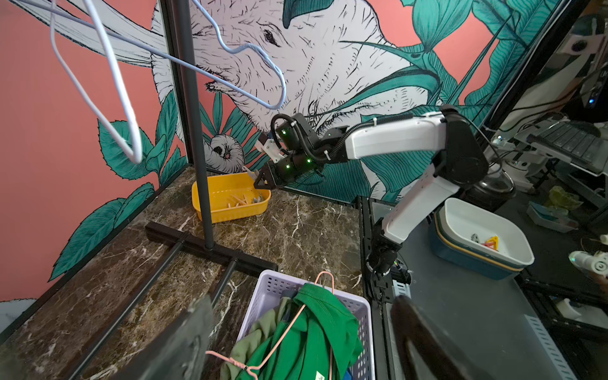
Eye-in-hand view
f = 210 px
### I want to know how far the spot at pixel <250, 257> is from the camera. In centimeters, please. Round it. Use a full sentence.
Relative to the camera, the spot at pixel <250, 257> sits at a depth of 57 centimeters.

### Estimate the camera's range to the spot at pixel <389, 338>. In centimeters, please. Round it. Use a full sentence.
The spot at pixel <389, 338> has a depth from the camera of 51 centimeters.

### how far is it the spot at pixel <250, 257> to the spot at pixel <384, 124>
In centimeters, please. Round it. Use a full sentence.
distance from the spot at pixel <250, 257> to the spot at pixel <384, 124> is roughly 44 centimeters

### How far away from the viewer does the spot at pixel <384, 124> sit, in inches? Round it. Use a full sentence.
The range from the camera to the spot at pixel <384, 124> is 16 inches.

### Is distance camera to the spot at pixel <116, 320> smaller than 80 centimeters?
Yes.

